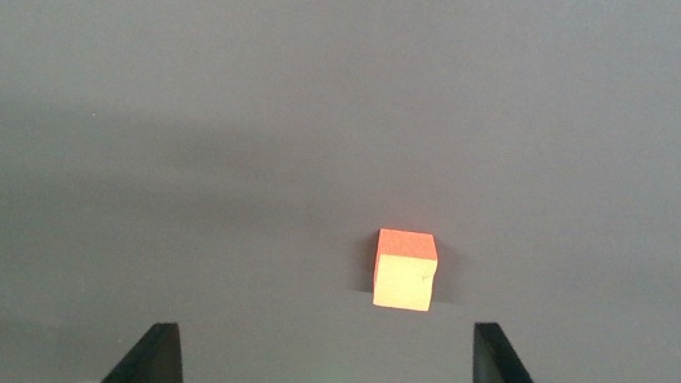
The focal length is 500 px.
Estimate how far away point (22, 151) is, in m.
0.567
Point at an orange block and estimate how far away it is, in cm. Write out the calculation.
Position in the image: (405, 258)
Opposite edges: (401, 307), (409, 233)
Apparent size = sqrt((409 - 401)^2 + (307 - 233)^2) = 74 px
True size: about 8.1 cm
Distance from the camera = focal length * true size / apparent size = 500 * 8.1 / 74 = 54.7 cm
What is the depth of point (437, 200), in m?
0.558
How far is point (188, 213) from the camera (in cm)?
57.8
